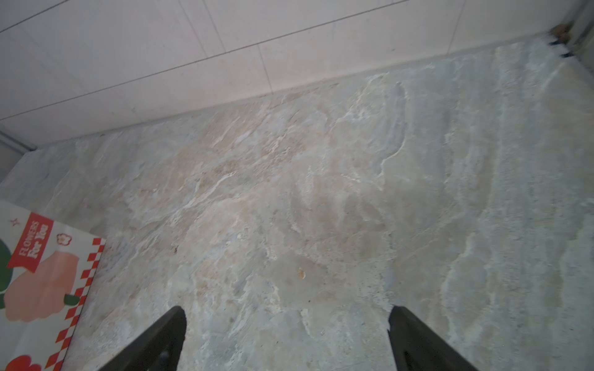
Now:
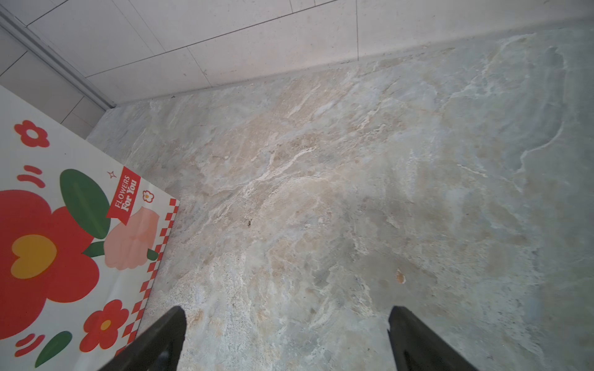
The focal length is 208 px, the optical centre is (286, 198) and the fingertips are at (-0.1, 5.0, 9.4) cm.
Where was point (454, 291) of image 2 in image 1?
[339, 276]
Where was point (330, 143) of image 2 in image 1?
[247, 167]
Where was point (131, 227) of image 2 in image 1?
[41, 273]
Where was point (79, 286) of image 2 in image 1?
out of view
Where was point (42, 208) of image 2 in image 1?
out of view
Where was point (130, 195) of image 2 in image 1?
[40, 241]
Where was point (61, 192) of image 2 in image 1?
out of view
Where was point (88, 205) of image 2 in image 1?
out of view
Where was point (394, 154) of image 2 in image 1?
[297, 171]
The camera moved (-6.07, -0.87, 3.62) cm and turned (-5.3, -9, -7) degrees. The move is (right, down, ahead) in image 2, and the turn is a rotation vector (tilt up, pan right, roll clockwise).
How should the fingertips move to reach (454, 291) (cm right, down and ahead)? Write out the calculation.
Same point in image 1: (339, 276)
Lens distortion: small
Without the rotation = (339, 276) rotated by (5.3, 9, 7) degrees = (364, 266)
Shift in x = 364 − 454 = -90 px
Pixels from centre = 364 − 286 = 78 px
Depth = (focal length × move right − pixels from centre × move ahead) ÷ shift = (208 × (-6.07) − 78 × 3.62) ÷ (-90) = (-1262.56 − 282.36) ÷ (-90) = -1544.92 ÷ (-90) = 17.2 cm
Right of the camera ≈ 14.0 cm
Down from the camera ≈ 7.1 cm
From the fingertips = (right, down, depth) − fingertips = (14.0, 7.1, 17.2) − (-0.1, 5.0, 9.4) = (14.1, 2.1, 7.8) cm
Would the fingertips close on that exact spot? no
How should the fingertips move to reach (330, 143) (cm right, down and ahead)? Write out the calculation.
Same point in image 1: (247, 167)
Lens distortion: small
Without the rotation = (247, 167) rotated by (5.3, 9, 7) degrees = (285, 145)
Shift in x = 285 − 330 = -45 px
Pixels from centre = 285 − 286 = -1 px
Depth = (focal length × move right − pixels from centre × move ahead) ÷ shift = (208 × (-6.07) − (-1) × 3.62) ÷ (-45) = (-1262.56 − (-3.62)) ÷ (-45) = -1258.94 ÷ (-45) = 28.0 cm
Right of the camera ≈ 5.9 cm
Down from the camera ≈ -6.9 cm
From the fingertips = (right, down, depth) − fingertips = (5.9, -6.9, 28.0) − (-0.1, 5.0, 9.4) = (6.0, -11.9, 18.6) cm
Would the fingertips close on that exact spot? no
